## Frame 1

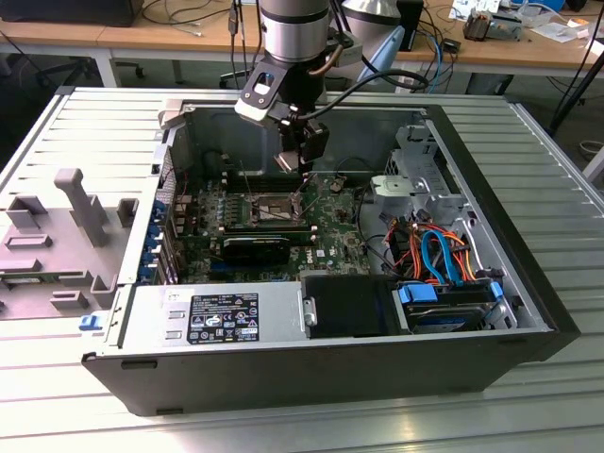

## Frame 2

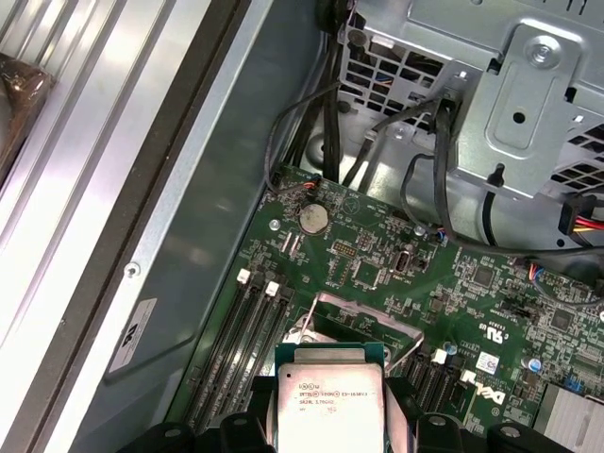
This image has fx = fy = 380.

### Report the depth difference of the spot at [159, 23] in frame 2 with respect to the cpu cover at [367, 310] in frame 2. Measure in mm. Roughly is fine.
Roughly 47 mm.

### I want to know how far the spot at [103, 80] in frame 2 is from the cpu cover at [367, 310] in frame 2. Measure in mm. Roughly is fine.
Estimated: 274 mm.

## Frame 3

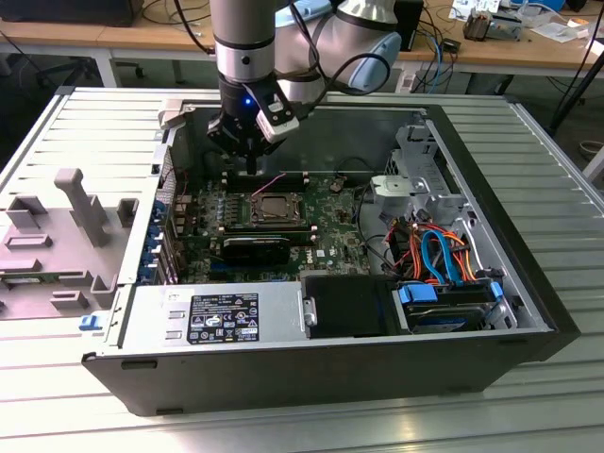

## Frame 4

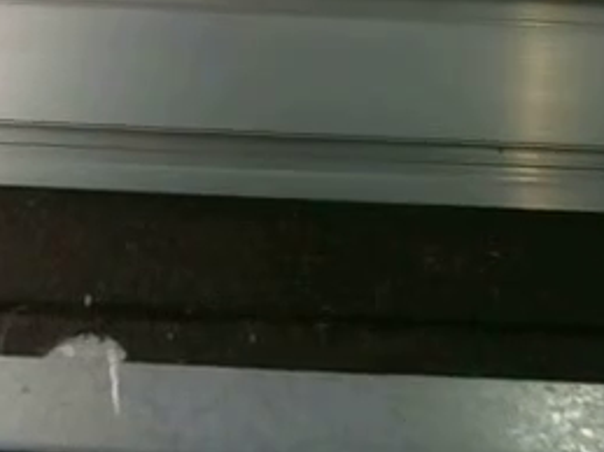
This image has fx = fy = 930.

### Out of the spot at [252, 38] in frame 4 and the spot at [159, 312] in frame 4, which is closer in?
The spot at [159, 312] in frame 4 is closer to the camera.

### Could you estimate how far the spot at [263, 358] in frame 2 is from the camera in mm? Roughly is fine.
Depth: 252 mm.

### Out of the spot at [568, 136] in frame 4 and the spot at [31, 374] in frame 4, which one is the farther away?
The spot at [568, 136] in frame 4 is further away.

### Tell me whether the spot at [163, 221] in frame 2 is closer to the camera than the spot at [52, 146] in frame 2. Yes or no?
Yes.

